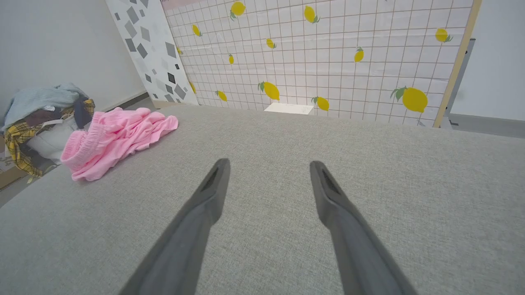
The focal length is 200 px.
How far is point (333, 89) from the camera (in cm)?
83.3
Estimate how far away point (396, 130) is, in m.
0.324
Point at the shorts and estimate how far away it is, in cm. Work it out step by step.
Location: (119, 137)
Opposite edges: (66, 165), (150, 111)
Size in the image = sqrt((150 - 66)**2 + (165 - 111)**2) = 100 px
Real size ~ 16.9 cm
Distance = focal length * real size / size in the image = 200 * 16.9 / 100 = 33.8 cm
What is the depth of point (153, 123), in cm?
41.2
